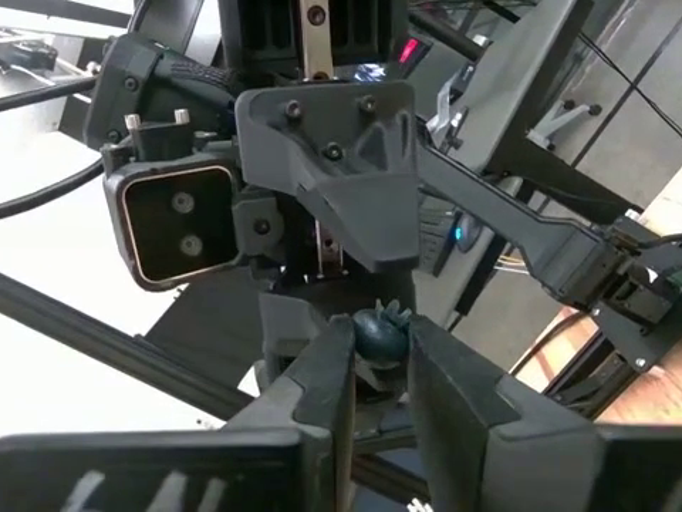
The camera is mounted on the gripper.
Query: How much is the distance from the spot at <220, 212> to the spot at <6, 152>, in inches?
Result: 141
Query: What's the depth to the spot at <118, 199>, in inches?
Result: 6
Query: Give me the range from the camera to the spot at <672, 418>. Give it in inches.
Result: 17
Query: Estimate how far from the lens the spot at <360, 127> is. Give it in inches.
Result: 6
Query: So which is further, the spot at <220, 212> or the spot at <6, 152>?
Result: spot at <6, 152>
